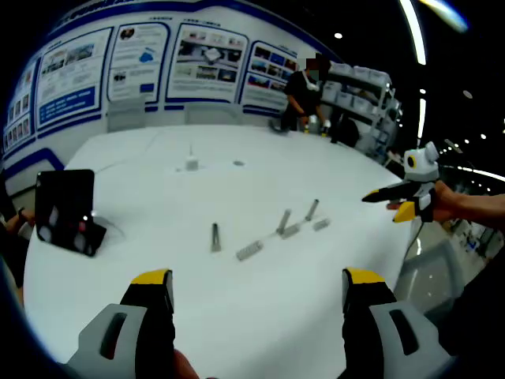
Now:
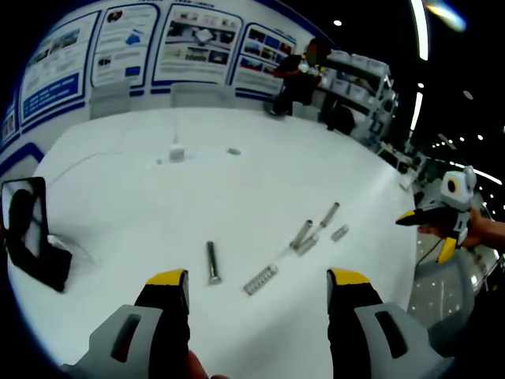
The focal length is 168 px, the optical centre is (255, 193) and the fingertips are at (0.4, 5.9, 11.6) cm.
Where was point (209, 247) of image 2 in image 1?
[214, 226]
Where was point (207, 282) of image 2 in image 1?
[210, 250]
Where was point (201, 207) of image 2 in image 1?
[210, 202]
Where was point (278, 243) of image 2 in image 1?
[269, 229]
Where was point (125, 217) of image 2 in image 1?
[150, 207]
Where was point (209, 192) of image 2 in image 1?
[217, 192]
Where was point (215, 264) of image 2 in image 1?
[218, 238]
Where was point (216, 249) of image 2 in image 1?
[219, 228]
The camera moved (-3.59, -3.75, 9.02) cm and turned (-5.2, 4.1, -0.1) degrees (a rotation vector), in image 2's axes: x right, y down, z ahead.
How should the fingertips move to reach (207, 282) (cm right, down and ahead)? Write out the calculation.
Same point in image 1: (210, 250)
Lens distortion: too large to triangulate
Depth by eye ~ 17.8 cm
Right of the camera ~ -5.9 cm
Down from the camera ~ 10.8 cm
Offset = (right, down, depth) - fingertips = (-5.9, 10.8, 17.8) - (0.4, 5.9, 11.6) = (-6.3, 4.9, 6.2) cm
Between the fingers? no
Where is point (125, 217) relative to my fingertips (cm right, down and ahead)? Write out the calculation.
Same point in image 1: (150, 207)
Lens distortion: too large to triangulate
Depth by eye ~ 20.6 cm
Right of the camera ~ -20.5 cm
Down from the camera ~ 3.8 cm
Offset = (right, down, depth) - fingertips = (-20.5, 3.8, 20.6) - (0.4, 5.9, 11.6) = (-20.9, -2.1, 9.0) cm
Between the fingers? no
